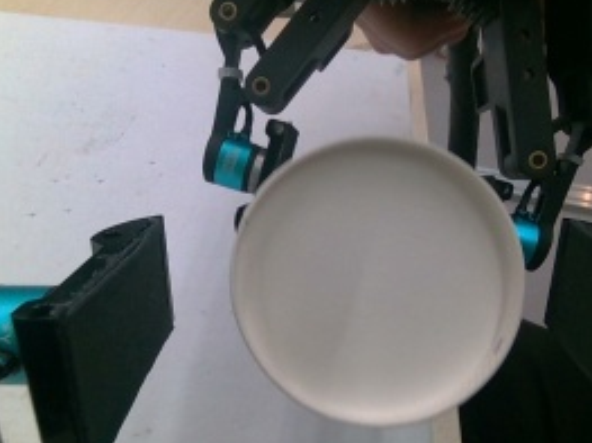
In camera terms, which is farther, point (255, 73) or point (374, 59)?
point (374, 59)

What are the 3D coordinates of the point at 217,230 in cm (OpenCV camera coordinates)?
(-4.5, 0.5, 28.1)

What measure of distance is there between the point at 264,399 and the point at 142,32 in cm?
34.1

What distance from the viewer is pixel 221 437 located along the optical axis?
0.671 feet

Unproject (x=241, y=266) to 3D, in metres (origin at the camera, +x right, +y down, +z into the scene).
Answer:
(-0.009, 0.008, 0.087)

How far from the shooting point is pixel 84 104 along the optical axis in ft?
1.169

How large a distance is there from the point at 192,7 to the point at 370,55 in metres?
0.188

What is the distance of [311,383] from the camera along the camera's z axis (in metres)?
0.081

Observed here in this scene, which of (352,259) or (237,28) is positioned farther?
(237,28)

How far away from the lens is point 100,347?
0.250 ft

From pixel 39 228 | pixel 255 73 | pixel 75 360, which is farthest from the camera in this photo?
pixel 39 228

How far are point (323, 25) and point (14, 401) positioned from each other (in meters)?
0.200

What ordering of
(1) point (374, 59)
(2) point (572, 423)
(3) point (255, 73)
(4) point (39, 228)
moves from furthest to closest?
1. (1) point (374, 59)
2. (2) point (572, 423)
3. (4) point (39, 228)
4. (3) point (255, 73)

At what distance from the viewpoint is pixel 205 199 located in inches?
11.70

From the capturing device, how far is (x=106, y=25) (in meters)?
0.433

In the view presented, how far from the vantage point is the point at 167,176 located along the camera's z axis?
30.9cm

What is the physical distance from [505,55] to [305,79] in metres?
0.056

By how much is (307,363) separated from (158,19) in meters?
0.453

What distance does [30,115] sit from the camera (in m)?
0.345

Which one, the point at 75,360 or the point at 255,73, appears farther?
the point at 255,73

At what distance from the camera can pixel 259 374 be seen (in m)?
0.224

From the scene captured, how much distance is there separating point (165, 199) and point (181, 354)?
0.104 m

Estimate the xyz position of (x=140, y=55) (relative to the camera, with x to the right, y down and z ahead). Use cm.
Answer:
(-12.5, -13.4, 40.4)
